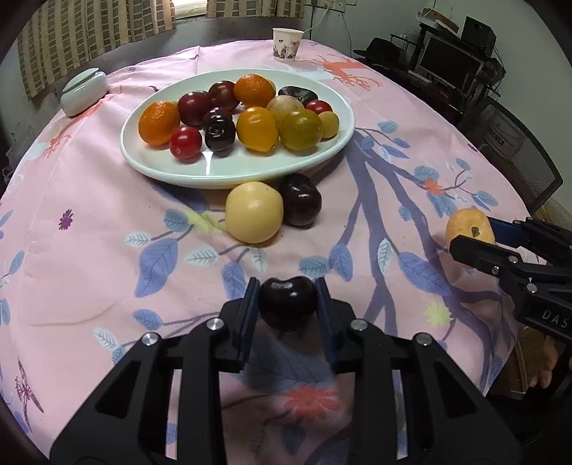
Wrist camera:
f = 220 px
Between the pale yellow fruit seen at column 255, row 207 and the plate seen at column 233, row 165, the one that comes first in depth is the pale yellow fruit.
The width of the pale yellow fruit seen at column 255, row 207 is 4 centimeters.
